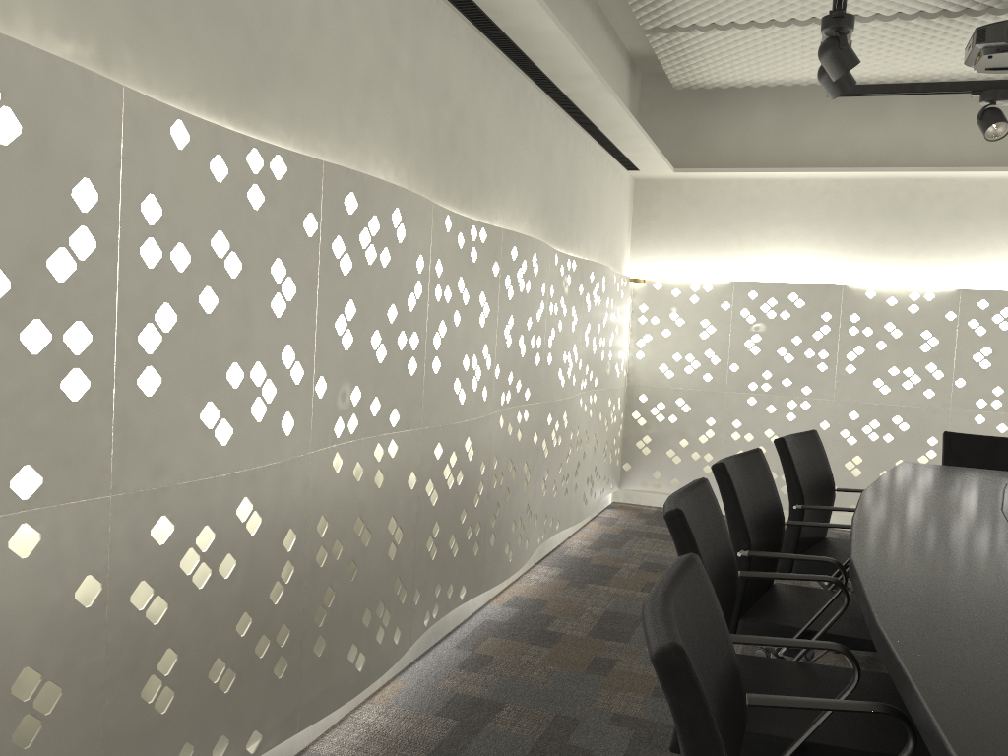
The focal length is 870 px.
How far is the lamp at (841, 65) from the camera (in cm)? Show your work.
Edges: (837, 37), (834, 99)
Physical size ~ 20.3 cm
Size in pixels = sqrt((837 - 834)**2 + (99 - 37)**2) = 62 px
Depth = focal length * physical size / size in pixels = 870 * 20.3 / 62 = 284.9 cm
